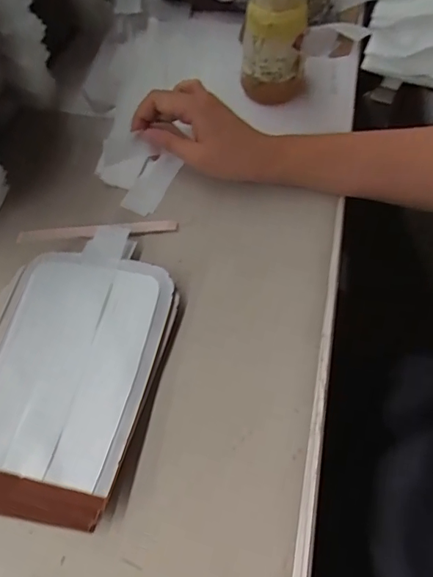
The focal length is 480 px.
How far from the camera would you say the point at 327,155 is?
16.91 inches

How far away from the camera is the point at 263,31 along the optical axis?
434 mm

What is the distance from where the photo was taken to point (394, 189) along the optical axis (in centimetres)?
43.3

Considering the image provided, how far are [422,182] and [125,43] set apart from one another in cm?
37.3

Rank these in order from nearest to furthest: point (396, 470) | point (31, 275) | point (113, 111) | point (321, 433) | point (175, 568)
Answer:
point (175, 568), point (321, 433), point (31, 275), point (396, 470), point (113, 111)

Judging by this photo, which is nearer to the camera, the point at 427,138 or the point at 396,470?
the point at 427,138

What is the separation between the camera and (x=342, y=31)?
532 mm

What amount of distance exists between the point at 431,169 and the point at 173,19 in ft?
1.17

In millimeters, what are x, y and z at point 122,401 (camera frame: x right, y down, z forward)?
(-70, 84, 353)

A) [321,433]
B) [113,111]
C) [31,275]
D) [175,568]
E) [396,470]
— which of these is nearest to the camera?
[175,568]

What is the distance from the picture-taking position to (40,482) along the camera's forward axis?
0.32m

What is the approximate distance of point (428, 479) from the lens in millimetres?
426

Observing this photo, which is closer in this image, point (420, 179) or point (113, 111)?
point (420, 179)

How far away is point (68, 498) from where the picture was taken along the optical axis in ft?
1.05

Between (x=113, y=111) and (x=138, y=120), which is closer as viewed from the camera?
(x=138, y=120)

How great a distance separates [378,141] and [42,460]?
0.37 meters

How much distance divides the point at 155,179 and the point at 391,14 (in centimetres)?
28.6

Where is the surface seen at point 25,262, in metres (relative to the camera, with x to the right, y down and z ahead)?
(-0.177, -0.024, 0.431)

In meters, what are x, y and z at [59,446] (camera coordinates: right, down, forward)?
(-0.111, 0.112, 0.335)

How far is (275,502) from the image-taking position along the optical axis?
0.34 metres

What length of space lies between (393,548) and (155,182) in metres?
0.39

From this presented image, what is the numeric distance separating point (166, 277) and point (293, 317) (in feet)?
0.38

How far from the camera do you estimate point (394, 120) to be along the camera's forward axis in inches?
21.97
